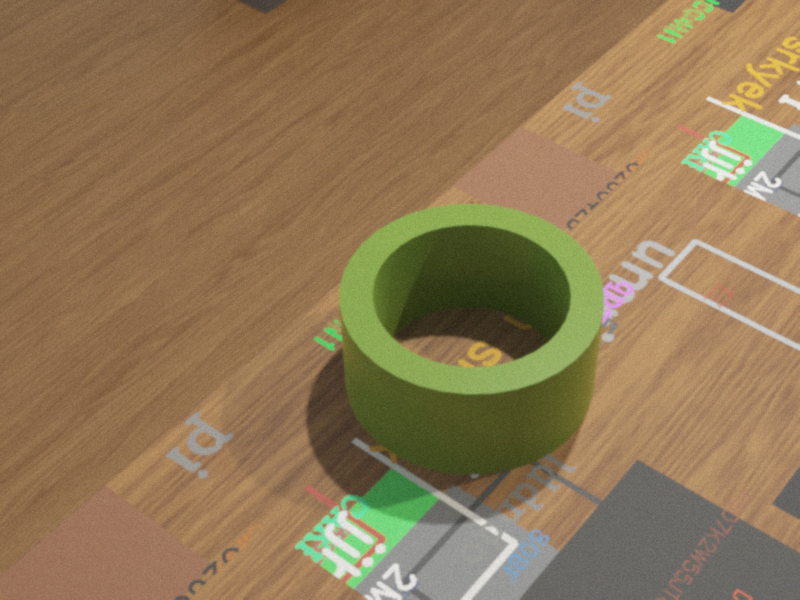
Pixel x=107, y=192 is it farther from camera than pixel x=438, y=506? yes
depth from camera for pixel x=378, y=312 It's roughly 53.5 cm from the lens.
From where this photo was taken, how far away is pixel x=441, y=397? That's 48.1 cm.
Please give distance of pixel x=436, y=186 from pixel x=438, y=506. That's roughly 146.1 cm.
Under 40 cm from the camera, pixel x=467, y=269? no
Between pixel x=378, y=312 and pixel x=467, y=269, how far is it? Just about 4.6 cm.
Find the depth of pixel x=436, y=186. About 194.2 cm.
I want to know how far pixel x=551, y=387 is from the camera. Estimated at 48.7 cm.
